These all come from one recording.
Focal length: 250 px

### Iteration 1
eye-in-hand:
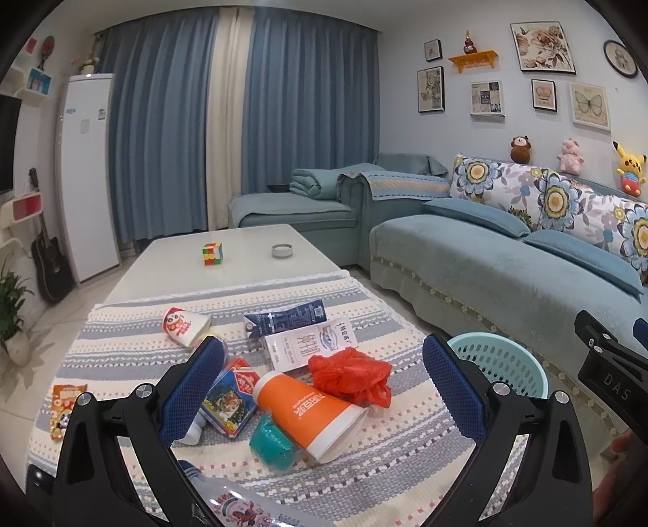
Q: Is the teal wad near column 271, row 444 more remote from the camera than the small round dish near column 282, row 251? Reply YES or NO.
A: NO
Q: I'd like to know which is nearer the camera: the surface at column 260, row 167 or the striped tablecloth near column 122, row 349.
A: That's the striped tablecloth near column 122, row 349.
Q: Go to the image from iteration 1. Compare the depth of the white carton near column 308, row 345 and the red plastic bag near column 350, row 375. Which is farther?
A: I think the white carton.
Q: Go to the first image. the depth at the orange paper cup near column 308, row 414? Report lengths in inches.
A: Close to 8.6 in.

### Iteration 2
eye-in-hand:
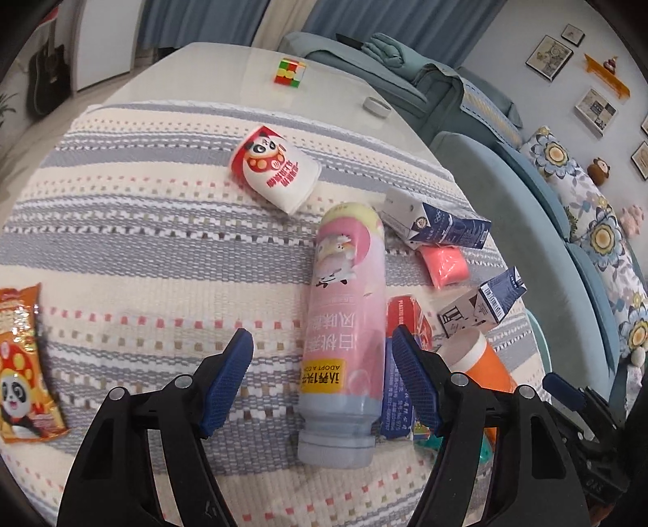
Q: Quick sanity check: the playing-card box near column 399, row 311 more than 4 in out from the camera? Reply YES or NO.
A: YES
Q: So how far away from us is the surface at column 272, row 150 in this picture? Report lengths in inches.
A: It's 7.4 in away.
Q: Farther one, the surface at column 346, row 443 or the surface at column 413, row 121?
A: The surface at column 413, row 121, by depth.

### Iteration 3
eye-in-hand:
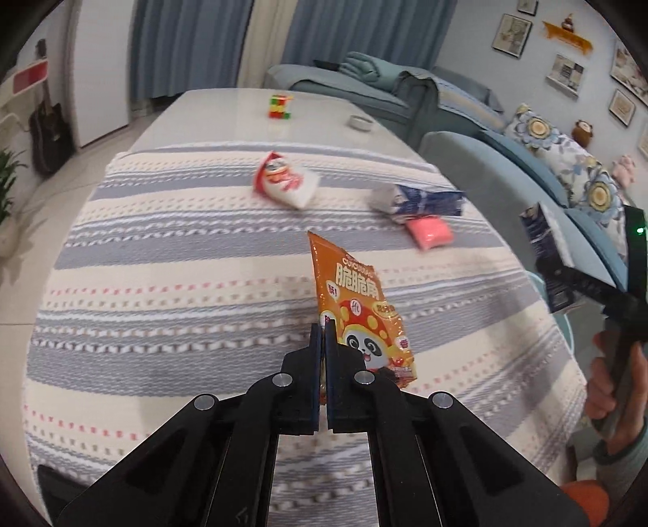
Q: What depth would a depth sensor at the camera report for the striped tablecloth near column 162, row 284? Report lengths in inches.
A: Approximately 7.4 in.
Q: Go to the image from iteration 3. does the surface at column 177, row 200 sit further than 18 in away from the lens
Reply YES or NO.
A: NO
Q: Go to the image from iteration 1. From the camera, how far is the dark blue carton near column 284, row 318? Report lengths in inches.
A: It's about 14.9 in away.
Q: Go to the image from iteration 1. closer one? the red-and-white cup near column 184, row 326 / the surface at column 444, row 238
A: The red-and-white cup near column 184, row 326 is nearer.
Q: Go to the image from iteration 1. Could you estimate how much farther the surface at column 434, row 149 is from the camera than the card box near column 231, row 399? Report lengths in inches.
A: That's about 63.3 in.
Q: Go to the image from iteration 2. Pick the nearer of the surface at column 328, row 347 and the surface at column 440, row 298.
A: Closer: the surface at column 328, row 347
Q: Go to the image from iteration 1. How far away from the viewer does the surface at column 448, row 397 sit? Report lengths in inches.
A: I'd say 3.1 in.
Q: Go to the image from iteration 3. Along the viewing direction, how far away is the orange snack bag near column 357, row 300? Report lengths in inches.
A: I'd say 6.6 in.
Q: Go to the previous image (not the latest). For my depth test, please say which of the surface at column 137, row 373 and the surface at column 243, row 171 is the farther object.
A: It would be the surface at column 243, row 171.
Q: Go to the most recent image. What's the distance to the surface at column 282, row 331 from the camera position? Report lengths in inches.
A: Approximately 7.5 in.
